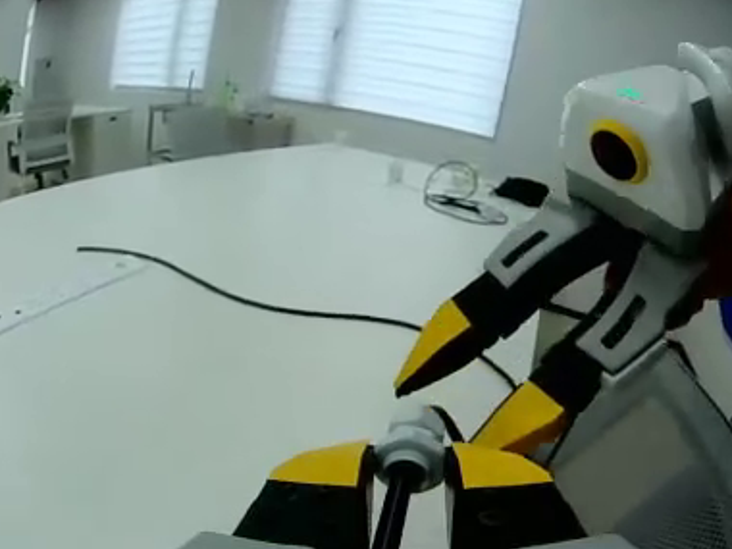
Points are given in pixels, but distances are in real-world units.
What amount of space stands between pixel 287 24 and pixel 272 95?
58.3cm

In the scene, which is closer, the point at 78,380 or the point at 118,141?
the point at 78,380

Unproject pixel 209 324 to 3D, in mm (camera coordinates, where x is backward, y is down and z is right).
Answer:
(-483, 63, -198)

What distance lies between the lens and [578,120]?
140mm

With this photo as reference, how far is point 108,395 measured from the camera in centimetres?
33.6

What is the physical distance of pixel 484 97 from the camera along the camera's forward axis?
88.24 inches

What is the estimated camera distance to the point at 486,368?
1.601 feet

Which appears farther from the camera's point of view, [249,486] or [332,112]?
[332,112]

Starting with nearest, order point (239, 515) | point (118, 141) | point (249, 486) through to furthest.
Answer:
point (239, 515) < point (249, 486) < point (118, 141)

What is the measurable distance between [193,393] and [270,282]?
10.33 inches

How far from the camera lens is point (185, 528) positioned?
0.779 feet

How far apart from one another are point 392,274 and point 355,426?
368 millimetres

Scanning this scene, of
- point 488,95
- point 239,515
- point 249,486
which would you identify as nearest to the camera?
point 239,515

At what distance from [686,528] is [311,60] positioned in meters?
3.10

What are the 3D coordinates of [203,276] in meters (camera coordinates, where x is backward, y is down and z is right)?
(-0.588, 0.004, -0.249)

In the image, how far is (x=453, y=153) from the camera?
2.44m

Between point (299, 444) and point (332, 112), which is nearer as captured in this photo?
point (299, 444)

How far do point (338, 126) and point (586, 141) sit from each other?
2785 mm

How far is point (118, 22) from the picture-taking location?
11.609 feet

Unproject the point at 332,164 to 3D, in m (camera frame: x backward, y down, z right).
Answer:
(-1.564, -0.431, -0.137)

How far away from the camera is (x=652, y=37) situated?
1.61 meters

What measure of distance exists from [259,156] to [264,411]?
1.35 metres

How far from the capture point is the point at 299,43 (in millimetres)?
2666
